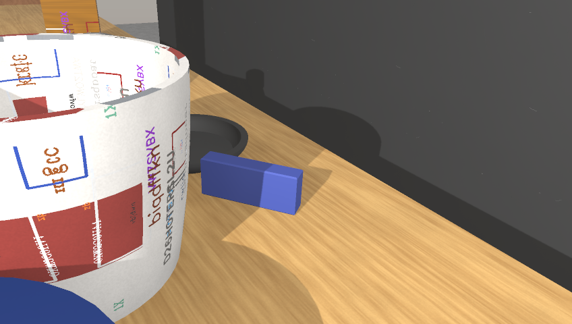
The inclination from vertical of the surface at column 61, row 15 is 0 degrees.
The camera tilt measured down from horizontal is 27 degrees.
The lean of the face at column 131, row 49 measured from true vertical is 1 degree.
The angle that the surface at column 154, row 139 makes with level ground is 87 degrees.
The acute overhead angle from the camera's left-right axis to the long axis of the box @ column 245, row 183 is 19 degrees.
